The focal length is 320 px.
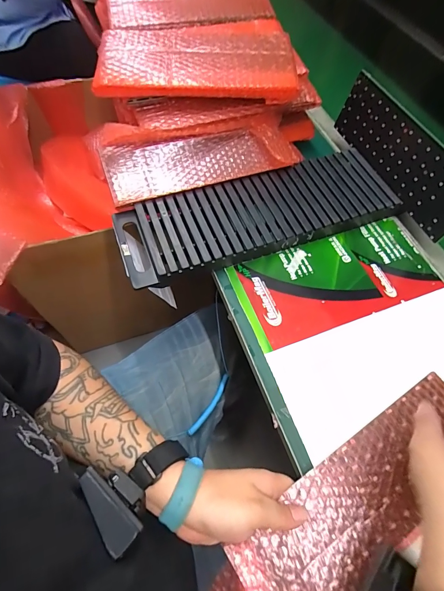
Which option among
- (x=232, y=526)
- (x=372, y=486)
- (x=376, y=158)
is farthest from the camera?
(x=376, y=158)

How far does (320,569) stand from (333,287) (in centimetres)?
31.2

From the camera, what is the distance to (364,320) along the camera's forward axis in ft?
1.401

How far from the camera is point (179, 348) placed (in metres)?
0.572

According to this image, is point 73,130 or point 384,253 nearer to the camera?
point 384,253

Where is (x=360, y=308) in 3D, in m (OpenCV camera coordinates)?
(0.188, 0.018, 0.435)

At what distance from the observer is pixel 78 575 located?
8.08 inches

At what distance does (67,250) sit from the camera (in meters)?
0.680

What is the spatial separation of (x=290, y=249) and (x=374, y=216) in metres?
0.150

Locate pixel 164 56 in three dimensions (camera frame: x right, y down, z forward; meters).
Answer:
(-0.084, -0.349, 0.468)

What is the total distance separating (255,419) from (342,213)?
0.692m

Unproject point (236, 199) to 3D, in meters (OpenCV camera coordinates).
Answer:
(0.023, -0.148, 0.496)

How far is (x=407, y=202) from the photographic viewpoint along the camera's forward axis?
0.489m

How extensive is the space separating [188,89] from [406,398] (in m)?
0.497

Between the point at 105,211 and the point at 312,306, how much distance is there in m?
0.820

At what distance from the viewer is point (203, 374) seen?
22.43 inches

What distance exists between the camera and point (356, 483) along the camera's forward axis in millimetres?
324

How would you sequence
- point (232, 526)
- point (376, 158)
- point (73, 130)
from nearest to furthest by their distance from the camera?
point (232, 526) → point (376, 158) → point (73, 130)

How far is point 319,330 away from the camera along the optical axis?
416 millimetres

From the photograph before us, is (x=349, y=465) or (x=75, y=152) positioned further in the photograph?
(x=75, y=152)

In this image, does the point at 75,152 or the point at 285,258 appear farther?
the point at 75,152

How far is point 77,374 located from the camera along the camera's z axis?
0.340 metres

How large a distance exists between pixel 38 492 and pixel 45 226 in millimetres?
760
